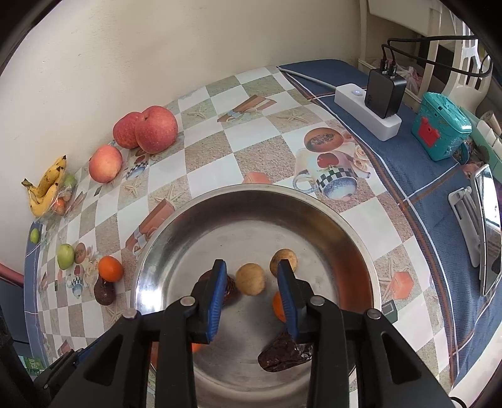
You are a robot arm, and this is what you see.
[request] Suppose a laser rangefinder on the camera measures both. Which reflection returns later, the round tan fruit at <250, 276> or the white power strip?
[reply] the white power strip
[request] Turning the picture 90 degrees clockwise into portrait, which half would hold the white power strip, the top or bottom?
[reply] bottom
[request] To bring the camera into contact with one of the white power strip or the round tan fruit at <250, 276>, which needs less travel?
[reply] the round tan fruit
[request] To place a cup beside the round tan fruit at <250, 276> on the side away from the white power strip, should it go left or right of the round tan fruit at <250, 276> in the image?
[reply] left
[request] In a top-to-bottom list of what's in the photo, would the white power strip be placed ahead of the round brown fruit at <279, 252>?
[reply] yes
